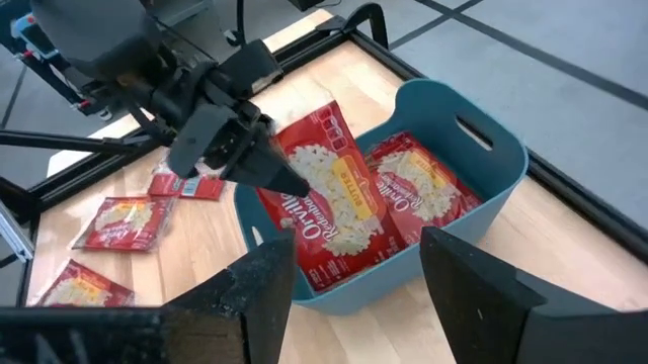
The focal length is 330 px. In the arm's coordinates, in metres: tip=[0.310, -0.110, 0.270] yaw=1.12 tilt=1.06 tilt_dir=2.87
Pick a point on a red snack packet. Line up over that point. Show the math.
Red snack packet: at (347, 239)
Going straight down, the gripper lands: below the picture
Offset right in the picture ≈ -0.046 m
Offset up in the picture ≈ 0.106 m
Picture right, in the arm's axes = (cos(yaw), sin(yaw)) = (cos(1.12), sin(1.12)) = (0.436, 0.900)
Picture up, in the arm's axes = (-sin(yaw), cos(yaw)) = (-0.900, 0.436)
Move = offset right · picture right + offset up · picture up = -0.046 · (0.436, 0.900) + 0.106 · (-0.900, 0.436) = (-0.115, 0.005) m
Goal = tip + move = (0.310, -0.110) + (-0.115, 0.005) = (0.195, -0.105) m
Distance to move = √((-0.115)² + 0.005²) = 0.115 m
Lined up before the move (within 0.02 m)? 0.115 ≥ 0.02, so no
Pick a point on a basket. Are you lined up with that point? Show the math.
Basket: at (478, 148)
Going straight down, the gripper lands: below the picture
Offset right in the picture ≈ 0.104 m
Offset up in the picture ≈ 0.205 m
Picture right, in the arm's axes = (cos(yaw), sin(yaw)) = (cos(1.12), sin(1.12)) = (0.436, 0.900)
Picture up, in the arm's axes = (-sin(yaw), cos(yaw)) = (-0.900, 0.436)
Move = offset right · picture right + offset up · picture up = 0.104 · (0.436, 0.900) + 0.205 · (-0.900, 0.436) = (-0.139, 0.183) m
Goal = tip + move = (0.310, -0.110) + (-0.139, 0.183) = (0.171, 0.073) m
Distance to move = √((-0.139)² + 0.183²) = 0.230 m
Lined up (within 0.02 m)? 0.230 ≥ 0.02, so no
